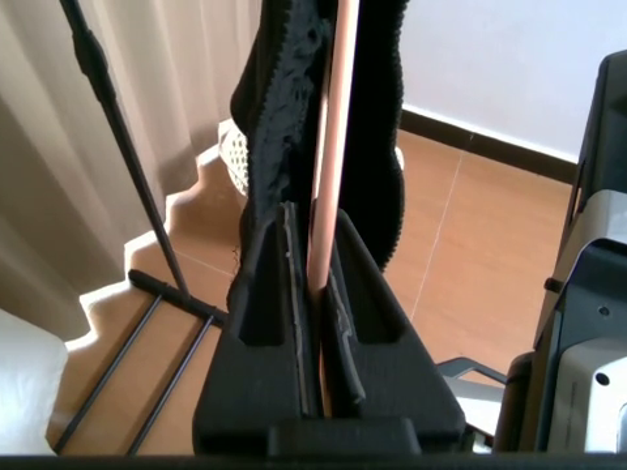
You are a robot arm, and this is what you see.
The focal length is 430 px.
Camera-to-point (460, 162) range in cm? Return JSON.
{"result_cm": 157}
Point (495, 376) is how far from the camera in cm? Return JSON.
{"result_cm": 94}
Find the real distance, not the image one, between point (495, 376) and point (423, 52). I need it in cm. Return JSON.
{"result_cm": 95}
Depth reading at point (423, 52) in cm? Return JSON.
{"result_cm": 134}
Which is closest to the camera between point (187, 317) and point (515, 112)? Return JSON.
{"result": "point (187, 317)"}
How much distance separates the camera from point (157, 248) in cm? Return JSON.
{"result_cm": 127}
